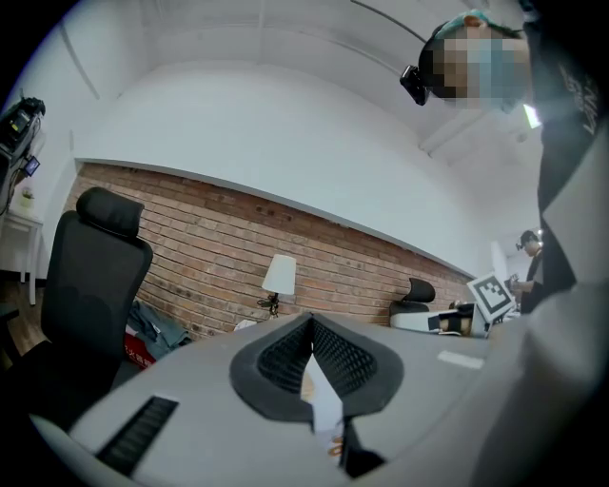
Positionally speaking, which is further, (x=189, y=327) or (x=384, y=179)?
(x=384, y=179)

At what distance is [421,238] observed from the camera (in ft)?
3.216

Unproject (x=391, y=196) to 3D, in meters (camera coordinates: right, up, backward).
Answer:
(0.639, 0.351, -0.959)

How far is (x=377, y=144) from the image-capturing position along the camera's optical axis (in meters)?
1.043

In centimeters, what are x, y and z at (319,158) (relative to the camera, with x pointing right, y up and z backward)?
(8.4, 54.8, -84.7)

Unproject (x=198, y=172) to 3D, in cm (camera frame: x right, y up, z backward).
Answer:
(-59.6, 39.1, -64.0)

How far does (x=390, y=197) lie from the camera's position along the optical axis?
954 millimetres

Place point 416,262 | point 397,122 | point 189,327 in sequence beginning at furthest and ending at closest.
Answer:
point 397,122
point 416,262
point 189,327

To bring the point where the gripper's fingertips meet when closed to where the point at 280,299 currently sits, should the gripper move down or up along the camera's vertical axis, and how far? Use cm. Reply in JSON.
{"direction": "down", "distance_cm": 26.6}

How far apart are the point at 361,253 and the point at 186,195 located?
47.89 inches

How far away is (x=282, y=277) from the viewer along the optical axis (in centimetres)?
64.1

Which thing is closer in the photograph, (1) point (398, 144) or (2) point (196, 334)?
(2) point (196, 334)

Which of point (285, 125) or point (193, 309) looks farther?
point (285, 125)

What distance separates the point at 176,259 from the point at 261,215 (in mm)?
568

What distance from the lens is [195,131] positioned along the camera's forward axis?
66.3 cm

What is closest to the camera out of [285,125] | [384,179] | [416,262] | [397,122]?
[285,125]

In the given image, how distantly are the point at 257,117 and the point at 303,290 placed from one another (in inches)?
47.63

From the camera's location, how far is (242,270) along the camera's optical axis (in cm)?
75.5

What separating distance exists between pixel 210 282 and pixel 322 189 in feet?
2.696

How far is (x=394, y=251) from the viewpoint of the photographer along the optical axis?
1.057 m

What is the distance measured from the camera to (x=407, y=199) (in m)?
1.011

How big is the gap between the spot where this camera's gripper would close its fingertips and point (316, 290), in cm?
77.3

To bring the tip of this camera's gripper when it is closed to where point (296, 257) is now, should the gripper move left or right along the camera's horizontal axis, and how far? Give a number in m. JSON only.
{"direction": "left", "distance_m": 0.066}

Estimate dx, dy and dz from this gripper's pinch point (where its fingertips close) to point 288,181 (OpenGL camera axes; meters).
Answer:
(-0.105, 0.401, -0.655)

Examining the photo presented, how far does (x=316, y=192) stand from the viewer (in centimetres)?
79.6

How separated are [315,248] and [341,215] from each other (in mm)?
255

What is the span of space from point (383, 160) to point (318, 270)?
103.8 centimetres
